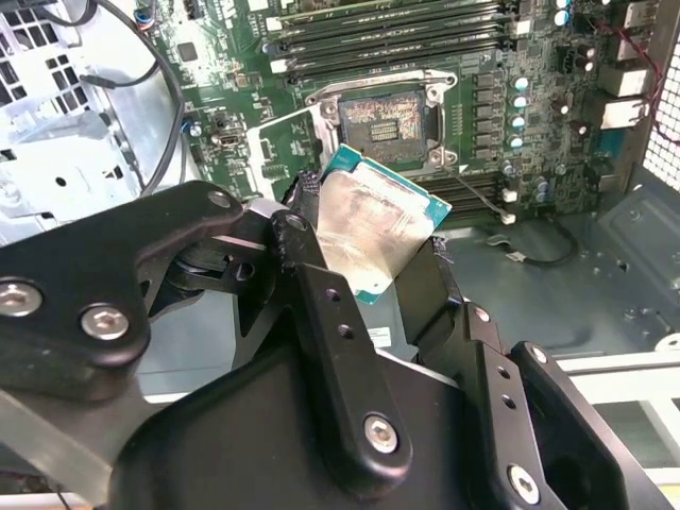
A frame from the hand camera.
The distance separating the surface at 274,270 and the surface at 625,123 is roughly 26.9cm.
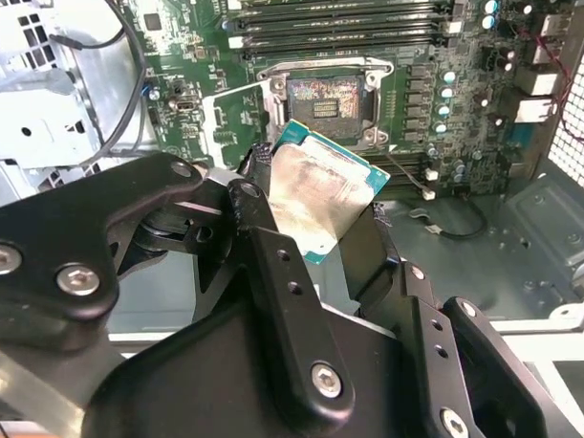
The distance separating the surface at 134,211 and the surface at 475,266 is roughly 26.5cm.
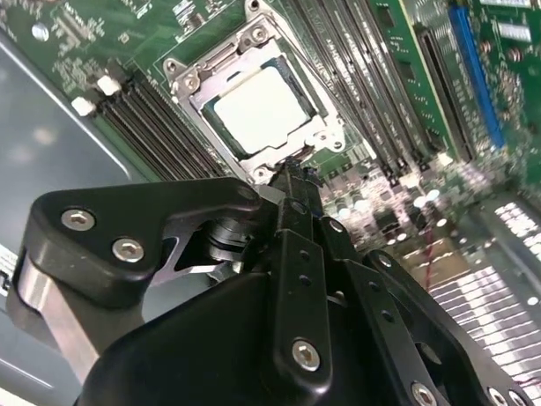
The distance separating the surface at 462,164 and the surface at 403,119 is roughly 5.8cm.
